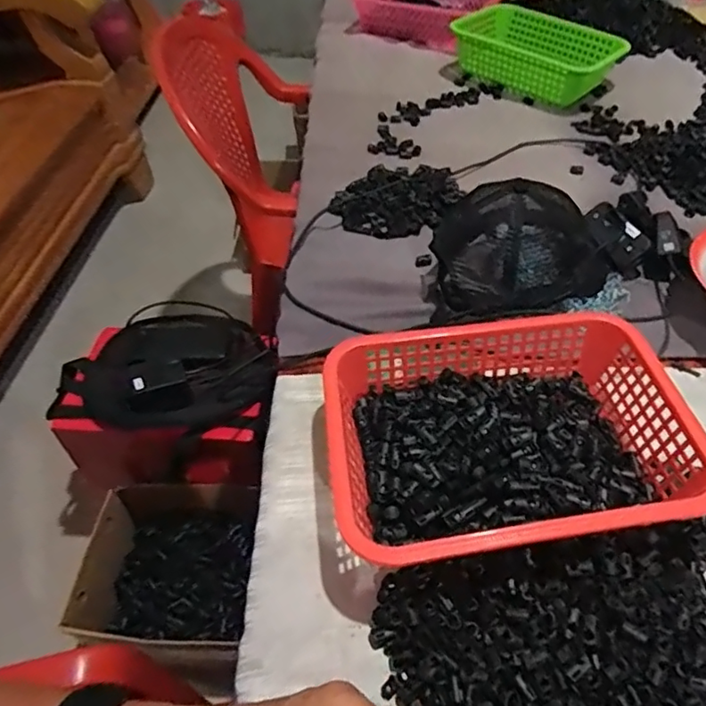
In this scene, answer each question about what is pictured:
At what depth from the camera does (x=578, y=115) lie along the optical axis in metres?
0.981

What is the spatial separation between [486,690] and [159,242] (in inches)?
62.85

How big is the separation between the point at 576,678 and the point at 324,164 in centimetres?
71.2

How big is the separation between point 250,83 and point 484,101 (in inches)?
26.58

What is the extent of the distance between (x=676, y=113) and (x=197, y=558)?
1108 mm

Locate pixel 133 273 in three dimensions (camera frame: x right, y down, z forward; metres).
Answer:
(-0.624, -0.226, 1.654)

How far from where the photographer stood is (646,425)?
1.596 ft

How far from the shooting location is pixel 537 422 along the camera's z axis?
507mm

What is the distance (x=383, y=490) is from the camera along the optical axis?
1.541ft

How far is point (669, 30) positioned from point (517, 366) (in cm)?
108.5

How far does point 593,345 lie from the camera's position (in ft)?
1.801

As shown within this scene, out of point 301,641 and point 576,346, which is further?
point 576,346

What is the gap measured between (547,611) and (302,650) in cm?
18.4

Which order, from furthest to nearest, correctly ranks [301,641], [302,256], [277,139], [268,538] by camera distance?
[277,139], [302,256], [268,538], [301,641]

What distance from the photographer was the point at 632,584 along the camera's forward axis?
39.9 centimetres

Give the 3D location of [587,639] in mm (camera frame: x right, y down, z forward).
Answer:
(163, 199, 375)

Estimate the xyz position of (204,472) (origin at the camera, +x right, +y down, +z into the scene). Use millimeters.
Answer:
(-222, 180, 854)

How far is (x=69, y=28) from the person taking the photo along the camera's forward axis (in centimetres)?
128.5

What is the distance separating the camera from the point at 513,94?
1.034 meters

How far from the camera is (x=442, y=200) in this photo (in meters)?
0.787

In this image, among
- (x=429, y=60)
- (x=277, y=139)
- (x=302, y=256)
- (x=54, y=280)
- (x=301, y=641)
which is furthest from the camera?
(x=277, y=139)

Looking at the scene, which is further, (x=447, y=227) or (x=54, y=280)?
(x=54, y=280)
